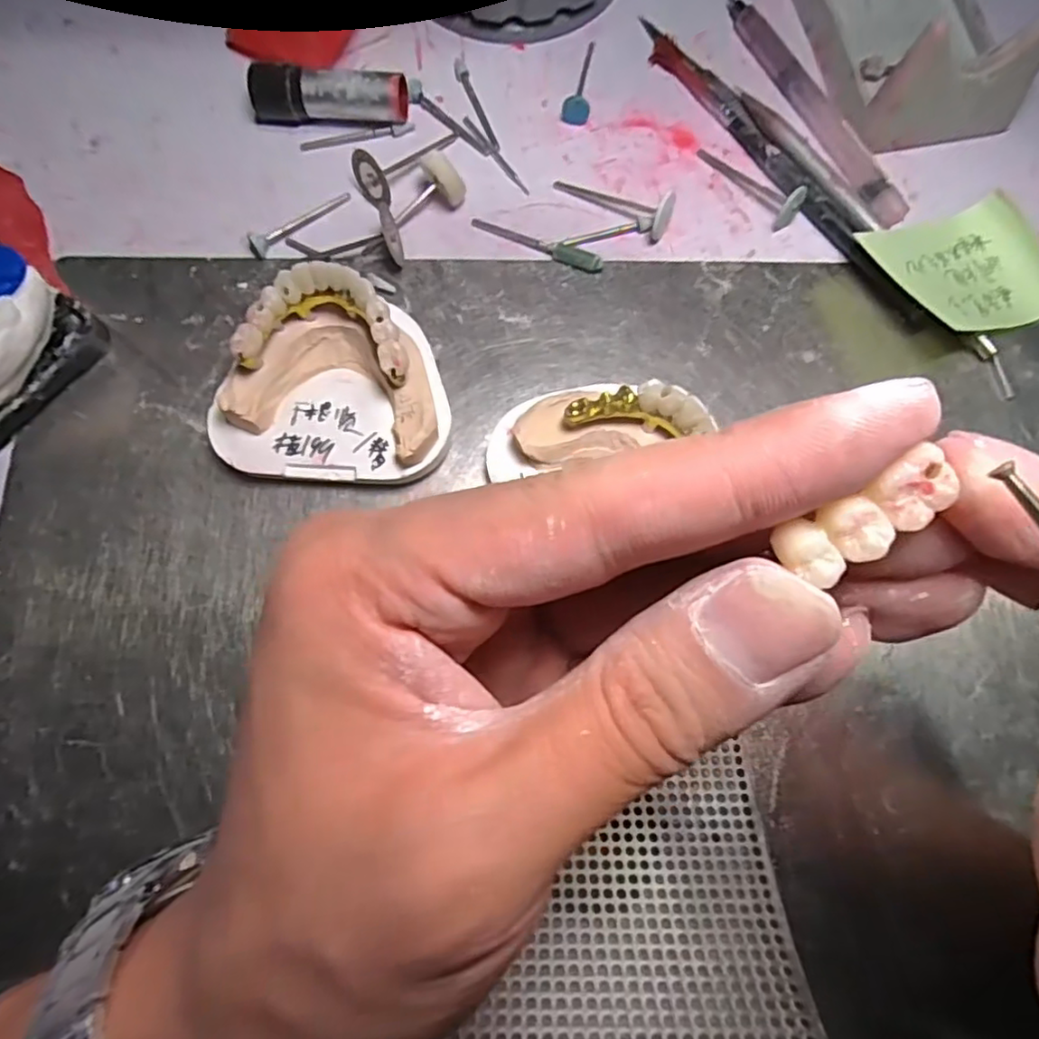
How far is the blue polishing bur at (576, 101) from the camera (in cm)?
25.8
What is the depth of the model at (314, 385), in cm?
20.9
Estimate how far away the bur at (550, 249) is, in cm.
24.1
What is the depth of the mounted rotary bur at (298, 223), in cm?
24.3
